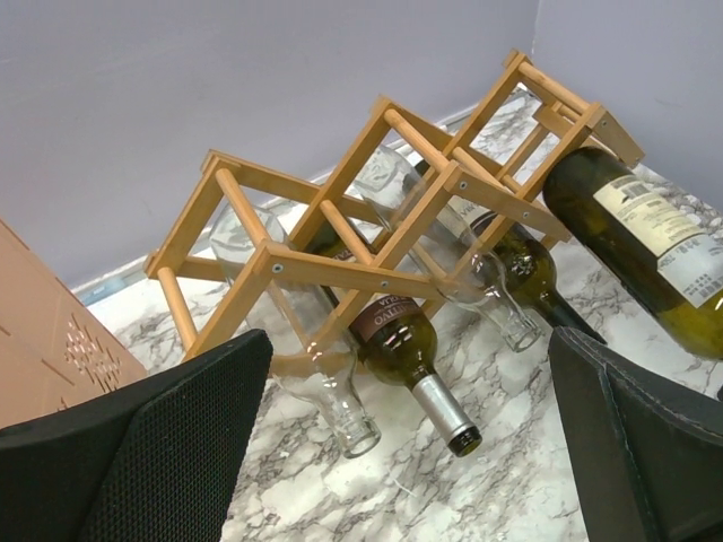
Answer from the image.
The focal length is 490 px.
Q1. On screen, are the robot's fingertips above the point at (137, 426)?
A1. yep

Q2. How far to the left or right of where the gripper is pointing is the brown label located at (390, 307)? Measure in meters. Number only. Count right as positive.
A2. -0.029

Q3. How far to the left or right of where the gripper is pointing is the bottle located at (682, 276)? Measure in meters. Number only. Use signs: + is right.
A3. 0.192

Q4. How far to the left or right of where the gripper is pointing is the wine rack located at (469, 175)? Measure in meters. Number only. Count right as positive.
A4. 0.037

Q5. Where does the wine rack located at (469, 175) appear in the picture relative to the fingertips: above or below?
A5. above

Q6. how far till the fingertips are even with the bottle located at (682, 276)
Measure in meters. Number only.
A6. 0.147

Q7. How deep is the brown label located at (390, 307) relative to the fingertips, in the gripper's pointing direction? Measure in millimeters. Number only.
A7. 181

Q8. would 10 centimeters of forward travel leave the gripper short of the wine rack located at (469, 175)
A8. yep

